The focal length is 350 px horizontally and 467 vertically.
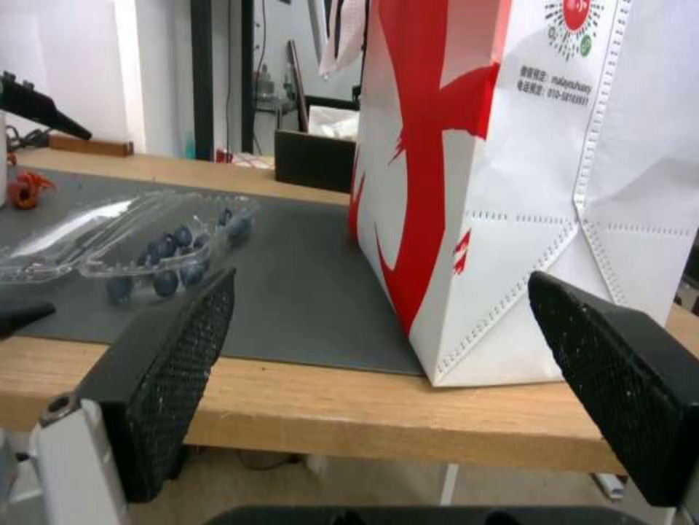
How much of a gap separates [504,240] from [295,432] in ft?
0.536

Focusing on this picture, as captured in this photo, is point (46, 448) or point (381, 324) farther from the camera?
point (381, 324)

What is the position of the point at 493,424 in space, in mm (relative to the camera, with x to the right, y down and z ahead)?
(94, 77, 230)

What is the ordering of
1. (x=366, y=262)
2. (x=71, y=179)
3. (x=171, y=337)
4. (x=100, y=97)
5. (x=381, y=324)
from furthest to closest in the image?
(x=100, y=97) → (x=71, y=179) → (x=366, y=262) → (x=381, y=324) → (x=171, y=337)

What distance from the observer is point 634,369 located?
7.5cm

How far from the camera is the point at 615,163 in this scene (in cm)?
23.6

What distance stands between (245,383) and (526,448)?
0.188m

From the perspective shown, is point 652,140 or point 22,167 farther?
point 22,167

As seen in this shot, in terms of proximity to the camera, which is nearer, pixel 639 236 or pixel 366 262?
pixel 639 236

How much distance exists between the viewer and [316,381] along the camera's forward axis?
0.816ft

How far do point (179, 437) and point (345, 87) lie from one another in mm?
2799

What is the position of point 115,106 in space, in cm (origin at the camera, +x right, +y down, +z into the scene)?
(-50.7, -26.0, 75.3)

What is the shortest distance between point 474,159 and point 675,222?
167 mm

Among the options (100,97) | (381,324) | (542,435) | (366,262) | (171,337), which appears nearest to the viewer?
(171,337)

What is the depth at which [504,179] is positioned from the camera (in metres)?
0.217

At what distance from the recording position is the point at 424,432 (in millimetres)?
224

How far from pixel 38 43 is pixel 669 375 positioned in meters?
1.059

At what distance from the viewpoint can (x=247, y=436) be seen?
22.4 centimetres

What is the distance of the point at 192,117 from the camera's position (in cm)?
104.5

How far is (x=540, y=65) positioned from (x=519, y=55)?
16 mm

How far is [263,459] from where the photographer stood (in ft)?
3.861

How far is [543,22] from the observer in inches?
7.72

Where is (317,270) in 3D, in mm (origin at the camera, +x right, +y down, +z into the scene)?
(-37, 3, 401)
